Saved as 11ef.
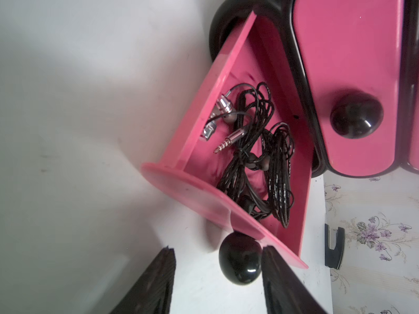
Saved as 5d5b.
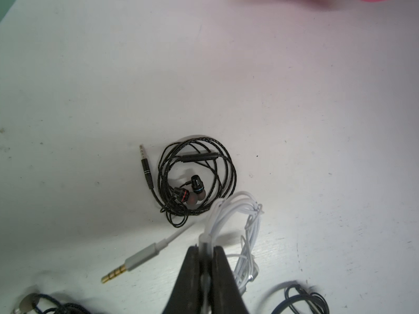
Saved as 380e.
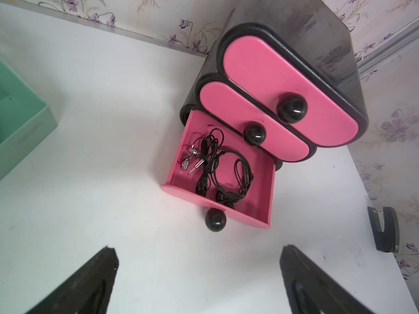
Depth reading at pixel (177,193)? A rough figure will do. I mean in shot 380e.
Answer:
Roughly 24 centimeters.
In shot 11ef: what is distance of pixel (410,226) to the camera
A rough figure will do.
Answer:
Close to 46 centimeters.
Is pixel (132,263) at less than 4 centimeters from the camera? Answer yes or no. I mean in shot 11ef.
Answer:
no
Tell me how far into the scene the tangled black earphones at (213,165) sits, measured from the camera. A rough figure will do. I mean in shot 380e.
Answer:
I'd say 28 centimeters.
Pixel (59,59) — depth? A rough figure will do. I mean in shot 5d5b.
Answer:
It's about 17 centimeters away.
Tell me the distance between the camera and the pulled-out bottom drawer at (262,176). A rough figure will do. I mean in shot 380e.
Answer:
I'd say 33 centimeters.
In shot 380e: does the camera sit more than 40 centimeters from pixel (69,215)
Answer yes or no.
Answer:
no
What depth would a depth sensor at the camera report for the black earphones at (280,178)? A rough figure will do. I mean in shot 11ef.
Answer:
About 13 centimeters from the camera.
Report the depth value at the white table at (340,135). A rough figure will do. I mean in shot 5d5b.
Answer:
Maybe 21 centimeters.
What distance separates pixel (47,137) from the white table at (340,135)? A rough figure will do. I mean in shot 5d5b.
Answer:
It comes to 31 centimeters.
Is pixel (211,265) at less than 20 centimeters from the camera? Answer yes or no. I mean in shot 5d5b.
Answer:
yes
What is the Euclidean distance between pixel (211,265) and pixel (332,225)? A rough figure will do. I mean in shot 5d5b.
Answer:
~18 centimeters
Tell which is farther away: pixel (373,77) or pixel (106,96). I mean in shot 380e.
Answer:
The more distant is pixel (373,77).
